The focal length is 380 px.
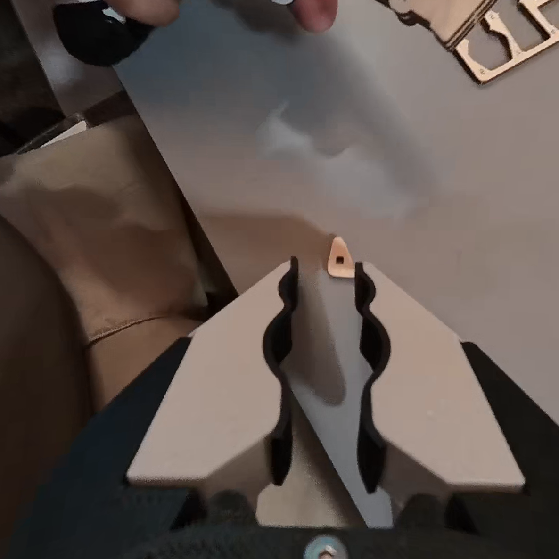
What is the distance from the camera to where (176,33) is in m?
0.202

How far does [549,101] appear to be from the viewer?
16.1 cm

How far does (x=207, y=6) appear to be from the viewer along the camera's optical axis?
0.202 meters

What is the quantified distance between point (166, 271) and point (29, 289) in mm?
72

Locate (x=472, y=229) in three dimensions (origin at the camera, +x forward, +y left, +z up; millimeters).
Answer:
(155, -84, 21)

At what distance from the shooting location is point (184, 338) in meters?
0.098

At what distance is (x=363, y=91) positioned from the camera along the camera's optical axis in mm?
178

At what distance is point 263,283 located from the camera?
117 millimetres

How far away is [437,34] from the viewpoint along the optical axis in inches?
4.10

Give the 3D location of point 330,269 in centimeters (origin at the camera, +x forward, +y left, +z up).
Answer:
(16.0, -2.3, 0.4)

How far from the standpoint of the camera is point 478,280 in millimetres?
150

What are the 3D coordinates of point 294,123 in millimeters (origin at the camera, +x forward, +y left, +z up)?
(180, -9, 71)

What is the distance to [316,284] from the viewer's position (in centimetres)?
16.2

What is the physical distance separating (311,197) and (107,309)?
5.59 inches

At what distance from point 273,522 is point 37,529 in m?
0.115
